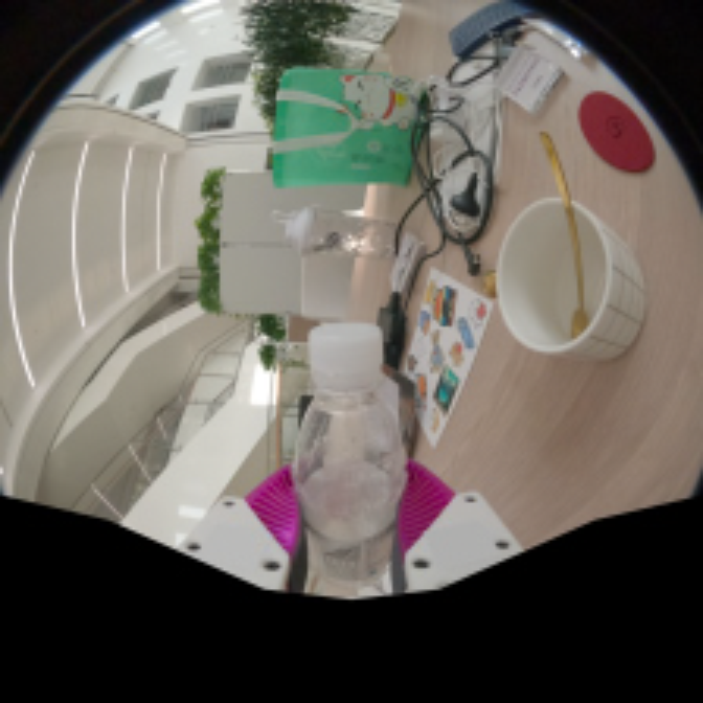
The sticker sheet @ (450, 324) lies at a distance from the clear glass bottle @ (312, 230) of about 0.27 m.
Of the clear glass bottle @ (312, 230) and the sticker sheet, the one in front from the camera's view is the sticker sheet.
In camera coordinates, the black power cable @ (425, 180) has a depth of 0.35 m.
